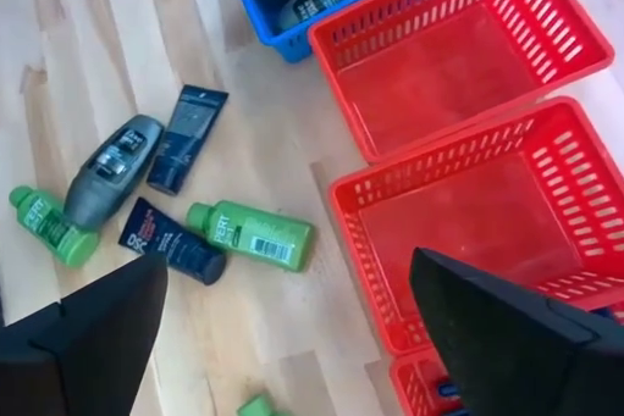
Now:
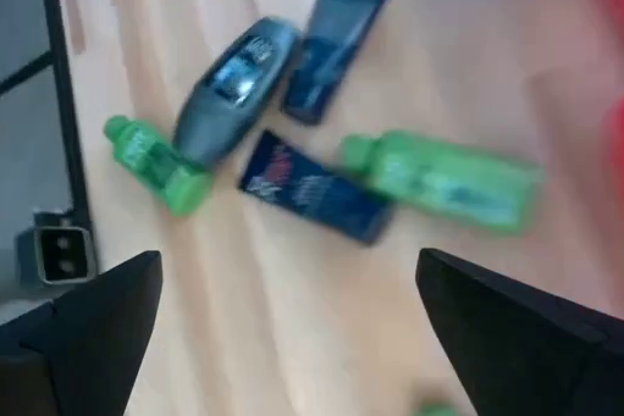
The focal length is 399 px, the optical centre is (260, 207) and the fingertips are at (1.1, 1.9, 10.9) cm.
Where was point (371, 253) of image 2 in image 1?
[213, 289]
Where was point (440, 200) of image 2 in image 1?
[250, 249]
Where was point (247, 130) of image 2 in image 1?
[125, 199]
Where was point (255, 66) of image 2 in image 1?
[129, 152]
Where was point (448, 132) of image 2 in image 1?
[264, 200]
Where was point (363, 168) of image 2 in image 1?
[202, 228]
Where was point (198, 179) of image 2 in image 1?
[86, 238]
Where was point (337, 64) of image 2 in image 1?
[189, 151]
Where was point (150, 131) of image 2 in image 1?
[48, 199]
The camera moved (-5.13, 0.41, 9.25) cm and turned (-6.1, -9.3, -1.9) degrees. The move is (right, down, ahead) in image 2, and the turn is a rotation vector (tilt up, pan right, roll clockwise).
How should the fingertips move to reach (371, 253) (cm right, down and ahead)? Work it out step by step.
Same point in image 1: (213, 289)
Lens distortion: small
Without the rotation = (213, 289) rotated by (6.1, 9.3, 1.9) degrees = (276, 245)
Disparity in x = 276 - 371 = -95 px
Pixels from centre = 276 - 260 = 16 px
Depth = (focal length * move right - pixels from centre * move ahead) / disparity = (399 * (-5.13) - 16 * 9.25) / (-95) = (-2046.87 - 148) / (-95) = -2194.87 / (-95) = 23.1 cm
Right of the camera = (x - centre x) * depth / focal length = (371 - 260) * 23.1 / 399 = 6.4 cm
Down from the camera = (y - centre y) * depth / focal length = (253 - 207) * 23.1 / 399 = 2.7 cm
From the fingertips = (right, down, depth) - fingertips = (6.4, 2.7, 23.1) - (1.1, 1.9, 10.9) = (5.3, 0.8, 12.2) cm
If I closed now, would that point be between the fingertips? no
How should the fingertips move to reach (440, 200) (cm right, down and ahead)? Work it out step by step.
Same point in image 1: (250, 249)
Lens distortion: small
Without the rotation = (250, 249) rotated by (6.1, 9.3, 1.9) degrees = (314, 207)
Disparity in x = 314 - 440 = -126 px
Pixels from centre = 314 - 260 = 54 px
Depth = (focal length * move right - pixels from centre * move ahead) / disparity = (399 * (-5.13) - 54 * 9.25) / (-126) = (-2046.87 - 499.5) / (-126) = -2546.37 / (-126) = 20.2 cm
Right of the camera = (x - centre x) * depth / focal length = (440 - 260) * 20.2 / 399 = 9.1 cm
Down from the camera = (y - centre y) * depth / focal length = (200 - 207) * 20.2 / 399 = -0.4 cm
From the fingertips = (right, down, depth) - fingertips = (9.1, -0.4, 20.2) - (1.1, 1.9, 10.9) = (8.0, -2.3, 9.3) cm
If I closed now, would that point be between the fingertips? no
